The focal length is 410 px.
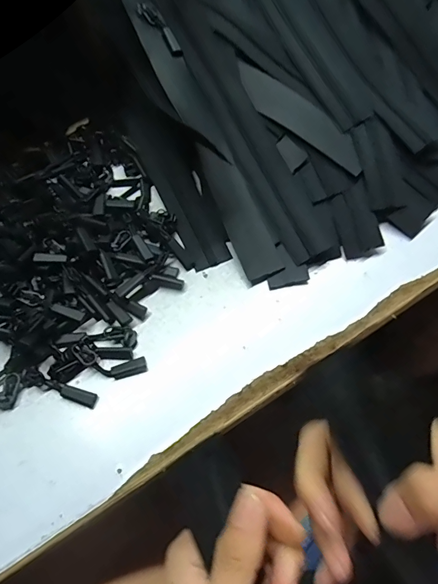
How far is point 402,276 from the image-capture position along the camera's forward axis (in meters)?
0.301

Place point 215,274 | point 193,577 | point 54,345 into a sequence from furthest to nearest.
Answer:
point 215,274 → point 54,345 → point 193,577

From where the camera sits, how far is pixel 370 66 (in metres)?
0.335

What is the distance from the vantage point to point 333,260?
0.309 meters

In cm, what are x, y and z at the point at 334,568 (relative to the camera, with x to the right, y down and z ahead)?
(5.3, 12.7, 18.7)

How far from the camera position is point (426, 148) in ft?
1.052

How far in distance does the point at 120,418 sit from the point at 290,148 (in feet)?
0.771

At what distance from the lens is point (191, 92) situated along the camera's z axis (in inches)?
13.18

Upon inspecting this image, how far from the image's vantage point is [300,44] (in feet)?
1.094

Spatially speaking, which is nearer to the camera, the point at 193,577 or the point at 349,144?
the point at 193,577

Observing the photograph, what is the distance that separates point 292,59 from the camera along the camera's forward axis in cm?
33.2

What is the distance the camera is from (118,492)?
0.808 ft

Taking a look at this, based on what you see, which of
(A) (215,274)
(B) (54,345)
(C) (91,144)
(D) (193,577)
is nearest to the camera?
(D) (193,577)

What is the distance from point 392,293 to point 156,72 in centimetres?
25.8

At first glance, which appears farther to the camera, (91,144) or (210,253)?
(91,144)

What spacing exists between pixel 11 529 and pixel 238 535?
150mm

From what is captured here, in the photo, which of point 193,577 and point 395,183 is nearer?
point 193,577

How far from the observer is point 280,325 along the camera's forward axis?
288 millimetres

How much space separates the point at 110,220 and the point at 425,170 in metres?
0.254

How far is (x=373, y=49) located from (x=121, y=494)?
38.6cm

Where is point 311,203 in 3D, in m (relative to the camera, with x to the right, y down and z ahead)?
(0.071, -0.069, 0.314)

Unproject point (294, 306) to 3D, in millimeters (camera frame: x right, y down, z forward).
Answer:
(55, 11, 294)

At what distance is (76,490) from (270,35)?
36.5 cm
